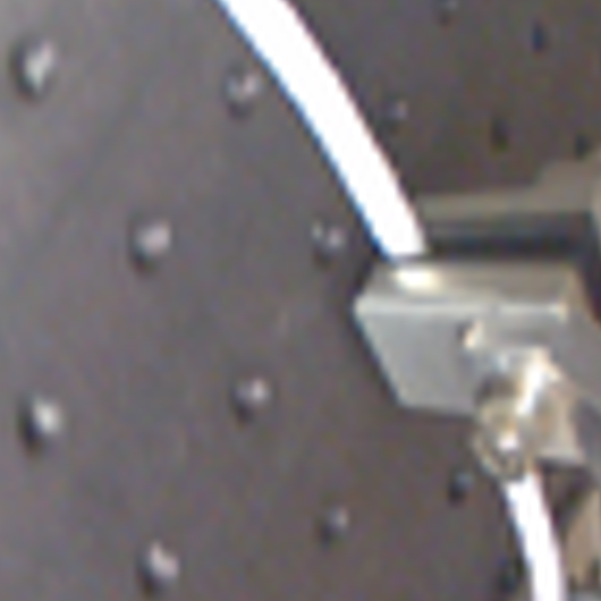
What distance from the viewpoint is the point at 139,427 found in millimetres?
122

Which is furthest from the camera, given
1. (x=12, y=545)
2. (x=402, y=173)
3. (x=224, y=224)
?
(x=402, y=173)

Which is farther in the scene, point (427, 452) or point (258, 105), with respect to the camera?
point (427, 452)

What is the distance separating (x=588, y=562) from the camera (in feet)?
0.660

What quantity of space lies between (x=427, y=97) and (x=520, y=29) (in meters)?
0.037

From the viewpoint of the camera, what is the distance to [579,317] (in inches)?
4.49

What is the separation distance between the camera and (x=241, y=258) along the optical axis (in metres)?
0.134

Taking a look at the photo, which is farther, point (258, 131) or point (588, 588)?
point (588, 588)

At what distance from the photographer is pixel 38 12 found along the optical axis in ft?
0.364

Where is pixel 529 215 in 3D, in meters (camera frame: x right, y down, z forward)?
(0.034, -0.009, 0.130)

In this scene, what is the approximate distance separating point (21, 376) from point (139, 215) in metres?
0.025

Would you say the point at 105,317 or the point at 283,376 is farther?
the point at 283,376

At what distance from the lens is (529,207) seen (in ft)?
0.428

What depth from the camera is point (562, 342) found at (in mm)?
115

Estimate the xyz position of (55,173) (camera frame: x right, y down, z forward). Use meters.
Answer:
(-0.032, -0.012, 0.113)

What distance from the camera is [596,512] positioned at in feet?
0.662

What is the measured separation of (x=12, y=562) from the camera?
0.355 ft

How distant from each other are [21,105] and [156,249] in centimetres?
2.6

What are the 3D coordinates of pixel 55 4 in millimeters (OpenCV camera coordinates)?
(-32, -29, 112)

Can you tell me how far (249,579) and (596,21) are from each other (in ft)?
0.458

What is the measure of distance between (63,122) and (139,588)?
0.161ft

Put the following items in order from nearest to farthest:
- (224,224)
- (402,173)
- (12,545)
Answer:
(12,545) < (224,224) < (402,173)

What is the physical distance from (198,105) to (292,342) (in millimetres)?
32
